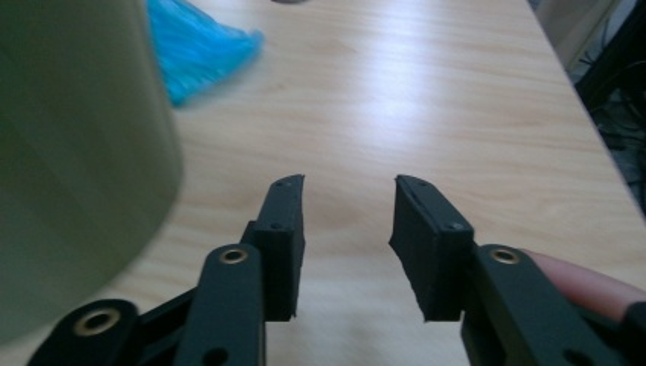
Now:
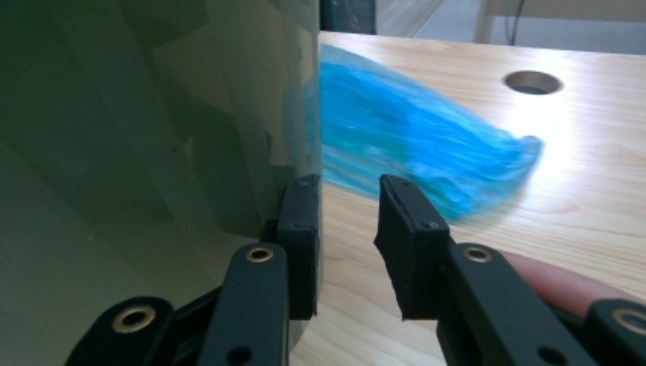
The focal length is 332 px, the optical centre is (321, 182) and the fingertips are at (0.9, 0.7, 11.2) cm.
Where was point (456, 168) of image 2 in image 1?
[174, 60]
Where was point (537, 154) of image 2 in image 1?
[255, 45]
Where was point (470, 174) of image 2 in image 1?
[189, 64]
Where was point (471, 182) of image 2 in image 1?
[190, 71]
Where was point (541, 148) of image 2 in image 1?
[262, 40]
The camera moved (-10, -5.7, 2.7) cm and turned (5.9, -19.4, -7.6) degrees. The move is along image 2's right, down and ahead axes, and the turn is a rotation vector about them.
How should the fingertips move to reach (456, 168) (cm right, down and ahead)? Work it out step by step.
In image 1: (174, 60)
Lens distortion: small
Without the rotation = (174, 60) rotated by (-5.9, 19.4, 7.6) degrees = (310, 96)
Disparity in x = 310 − 456 = -146 px
Pixels from centre = 310 − 321 = -11 px
Depth = (focal length × move right − pixels from centre × move ahead) / disparity = (332 × (-10) − (-11) × 2.7) / (-146) = (-3320 − (-29.7)) / (-146) = -3290.3 / (-146) = 22.5 cm
Right of the camera = (x − centre x) × depth / focal length = (456 − 321) × 22.5 / 332 = 9.1 cm
Down from the camera = (y − centre y) × depth / focal length = (168 − 182) × 22.5 / 332 = -0.9 cm
From the fingertips = (right, down, depth) − fingertips = (9.1, -0.9, 22.5) − (0.9, 0.7, 11.2) = (8.2, -1.6, 11.3) cm
Would closing now pinch that exact spot? no
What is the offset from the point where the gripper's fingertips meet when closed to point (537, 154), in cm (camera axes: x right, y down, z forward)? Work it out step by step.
In image 1: (255, 45)
Lens distortion: small
Without the rotation = (255, 45) rotated by (-5.9, 19.4, 7.6) degrees = (385, 84)
Disparity in x = 385 − 537 = -152 px
Pixels from centre = 385 − 321 = 64 px
Depth = (focal length × move right − pixels from centre × move ahead) / disparity = (332 × (-10) − 64 × 2.7) / (-152) = (-3320 − 172.8) / (-152) = -3492.8 / (-152) = 23.0 cm
Right of the camera = (x − centre x) × depth / focal length = (537 − 321) × 23.0 / 332 = 15.0 cm
Down from the camera = (y − centre y) × depth / focal length = (154 − 182) × 23.0 / 332 = -1.9 cm
From the fingertips = (right, down, depth) − fingertips = (15.0, -1.9, 23.0) − (0.9, 0.7, 11.2) = (14.1, -2.6, 11.8) cm
Would closing now pinch that exact spot? no
